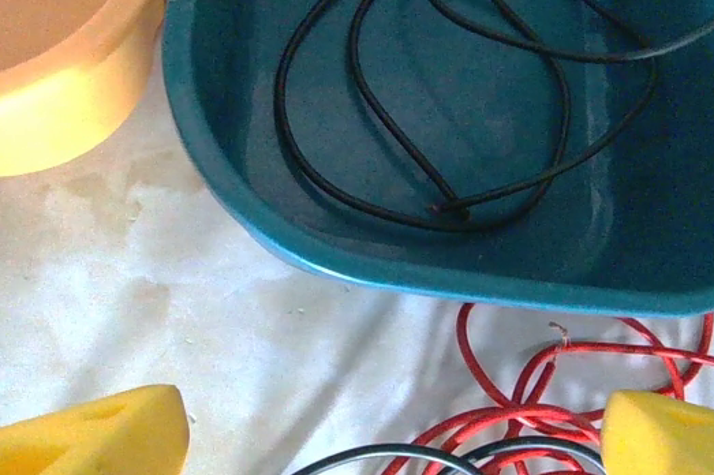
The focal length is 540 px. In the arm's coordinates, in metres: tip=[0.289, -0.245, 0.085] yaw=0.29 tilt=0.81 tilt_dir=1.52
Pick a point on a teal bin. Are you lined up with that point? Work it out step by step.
Teal bin: at (666, 225)
Going straight down, the gripper lands at: (314, 402)
Gap right in the image ≈ 0.110 m
Gap up in the image ≈ 0.056 m
Image right, in the arm's axes = (cos(yaw), sin(yaw)) = (cos(0.29), sin(0.29)) = (0.958, 0.286)
Image up, in the arm's axes = (-sin(yaw), cos(yaw)) = (-0.286, 0.958)
Move = gap right * image right + gap up * image up = 0.110 * (0.958, 0.286) + 0.056 * (-0.286, 0.958) = (0.089, 0.085) m
New position = tip + move = (0.289, -0.245) + (0.089, 0.085) = (0.378, -0.160) m
Length of the move = sqrt(0.089^2 + 0.085^2) = 0.123 m
Lined up (within 0.02 m)? 0.123 >= 0.02, so no
